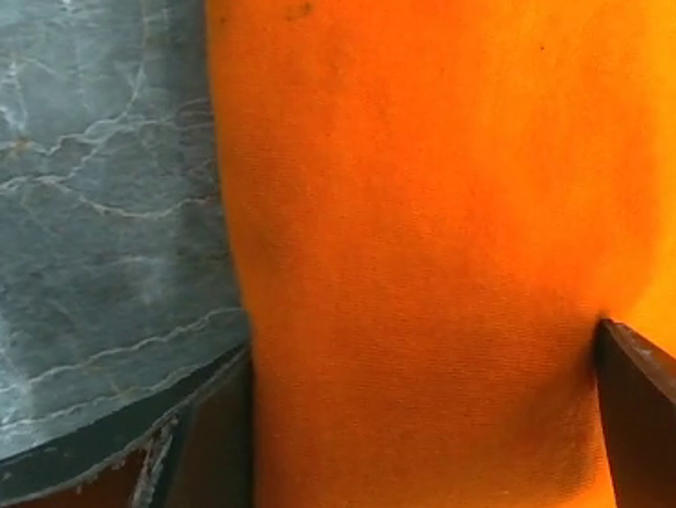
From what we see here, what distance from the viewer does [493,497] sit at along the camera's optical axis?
0.453 ft

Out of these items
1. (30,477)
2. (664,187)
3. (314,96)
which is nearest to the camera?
(30,477)

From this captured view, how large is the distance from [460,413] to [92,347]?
72 millimetres

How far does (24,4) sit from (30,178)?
0.030 metres

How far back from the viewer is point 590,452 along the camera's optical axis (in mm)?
146

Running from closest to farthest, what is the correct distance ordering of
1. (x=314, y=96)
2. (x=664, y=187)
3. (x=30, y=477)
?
1. (x=30, y=477)
2. (x=314, y=96)
3. (x=664, y=187)

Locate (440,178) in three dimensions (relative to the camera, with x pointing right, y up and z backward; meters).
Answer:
(0.019, 0.014, -0.130)

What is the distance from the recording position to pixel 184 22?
0.468 ft

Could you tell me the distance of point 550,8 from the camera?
0.136 metres

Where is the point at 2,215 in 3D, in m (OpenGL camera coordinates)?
(-0.059, 0.007, -0.138)

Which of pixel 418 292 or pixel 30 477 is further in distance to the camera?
pixel 418 292

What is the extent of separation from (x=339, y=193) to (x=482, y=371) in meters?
0.043

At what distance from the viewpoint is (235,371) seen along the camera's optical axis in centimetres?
12.0

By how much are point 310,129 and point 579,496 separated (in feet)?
0.309

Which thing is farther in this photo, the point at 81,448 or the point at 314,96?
the point at 314,96

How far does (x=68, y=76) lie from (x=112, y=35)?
0.036ft

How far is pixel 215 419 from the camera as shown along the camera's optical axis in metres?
0.109

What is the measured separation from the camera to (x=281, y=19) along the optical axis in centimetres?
12.6

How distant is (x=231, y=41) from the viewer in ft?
0.419

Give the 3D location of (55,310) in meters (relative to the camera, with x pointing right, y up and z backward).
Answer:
(-0.052, -0.011, -0.143)

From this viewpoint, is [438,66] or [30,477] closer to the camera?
[30,477]

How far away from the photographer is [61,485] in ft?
0.242

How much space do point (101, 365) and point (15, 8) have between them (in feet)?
0.219
